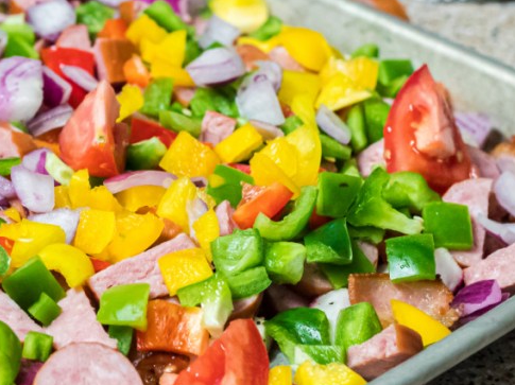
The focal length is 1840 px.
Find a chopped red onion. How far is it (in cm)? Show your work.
Pixel: (14, 89)
Opposite edges: (3, 120), (26, 57)
Size in the image = √((26 − 3)² + (120 − 57)²) = 67 px
Real size ≈ 2.9 cm
Distance from the camera = focal length × real size ÷ size in the image = 1840 × 2.9 ÷ 67 = 79.6 cm
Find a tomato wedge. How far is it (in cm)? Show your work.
Pixel: (426, 134)
Opposite edges: (410, 76), (443, 192)
Size in the image = √((443 − 410)² + (192 − 76)²) = 121 px
Real size ≈ 5.2 cm
Distance from the camera = focal length × real size ÷ size in the image = 1840 × 5.2 ÷ 121 = 79.1 cm
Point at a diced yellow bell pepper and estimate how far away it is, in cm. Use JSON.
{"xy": [327, 381], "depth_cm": 68.1}
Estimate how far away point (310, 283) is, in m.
0.742
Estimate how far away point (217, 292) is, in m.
0.708
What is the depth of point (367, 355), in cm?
68.9
